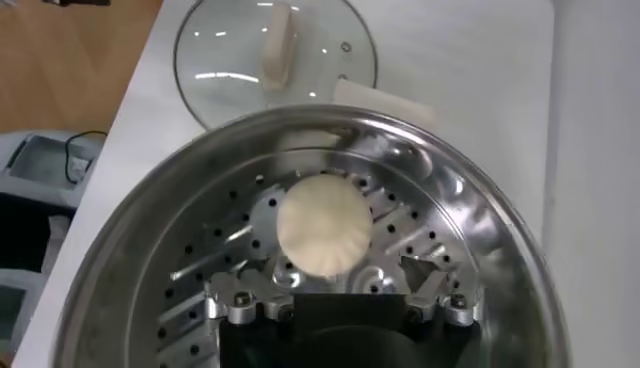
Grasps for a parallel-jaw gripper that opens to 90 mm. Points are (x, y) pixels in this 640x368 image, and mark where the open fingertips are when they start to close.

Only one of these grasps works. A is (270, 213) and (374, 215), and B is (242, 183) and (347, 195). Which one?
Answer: A

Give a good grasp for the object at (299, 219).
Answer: [[281, 190], [366, 263]]

